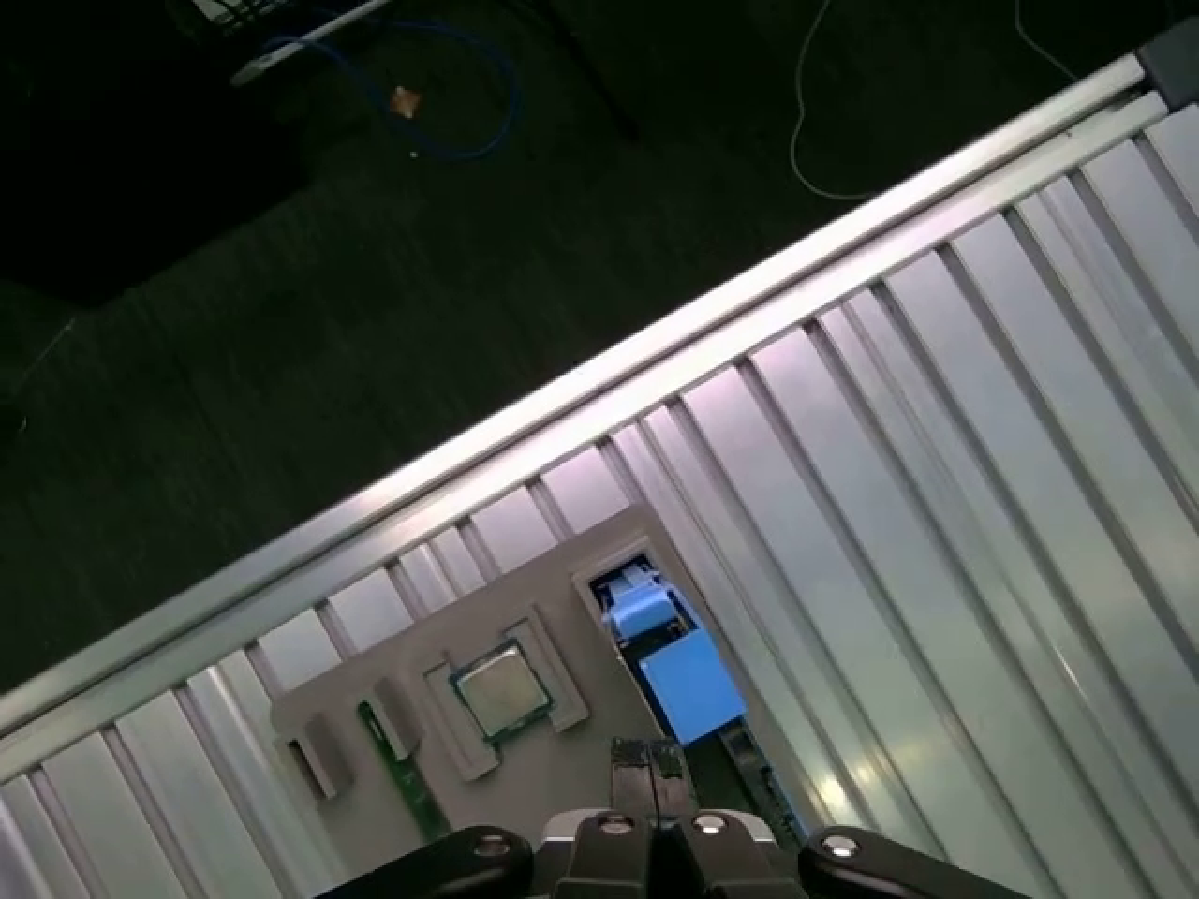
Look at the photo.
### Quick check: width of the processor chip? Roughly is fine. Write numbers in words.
three centimetres

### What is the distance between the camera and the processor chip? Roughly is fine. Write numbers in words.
thirty-four centimetres

